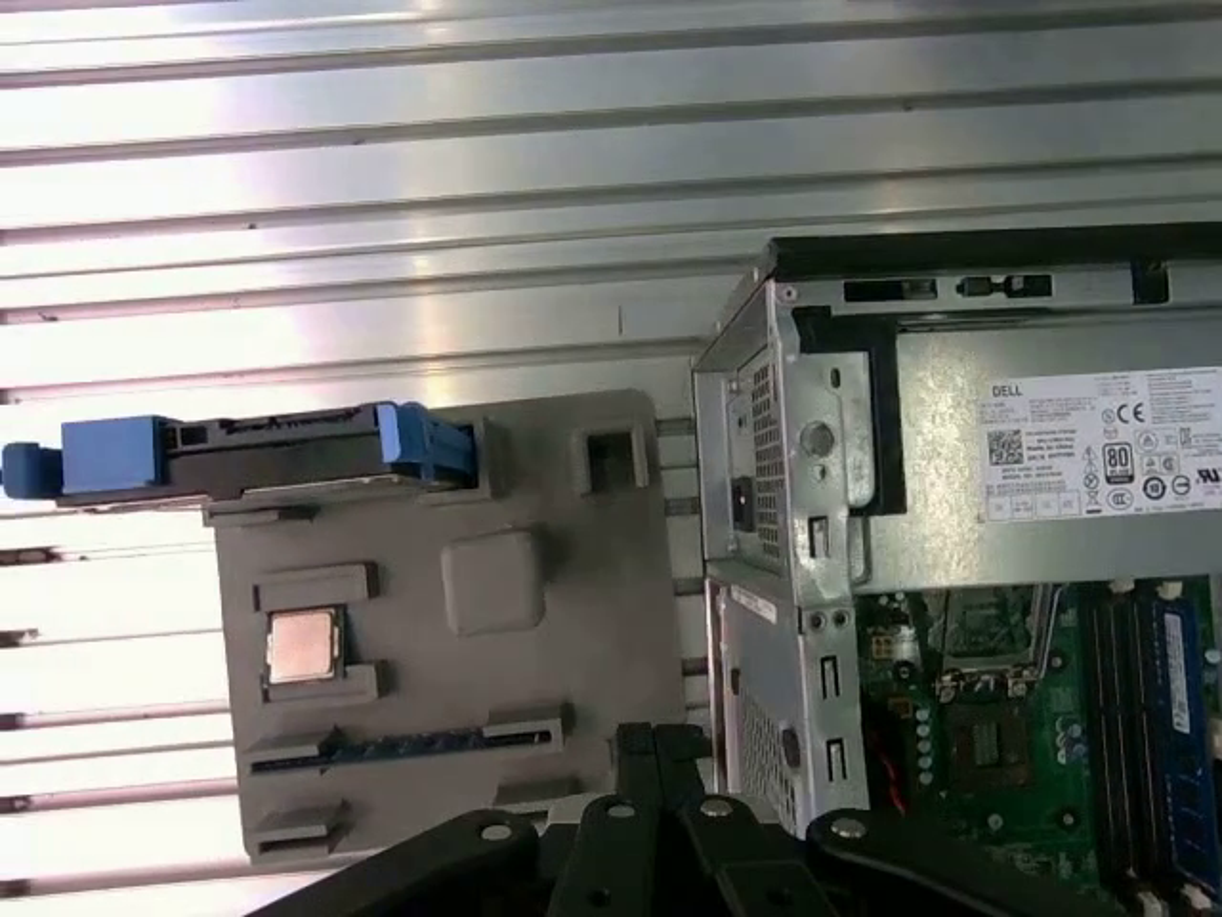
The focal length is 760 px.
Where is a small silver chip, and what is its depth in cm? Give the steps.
Pixel: (302, 639)
Edges: (269, 649), (339, 642)
Size in the image = √((339 - 269)² + (649 - 642)²) = 70 px
Actual size ≈ 3.3 cm
Distance from the camera = focal length × actual size / size in the image = 760 × 3.3 / 70 = 35.8 cm
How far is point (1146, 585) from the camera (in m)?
0.352
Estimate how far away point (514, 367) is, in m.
0.380
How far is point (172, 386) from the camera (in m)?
0.376
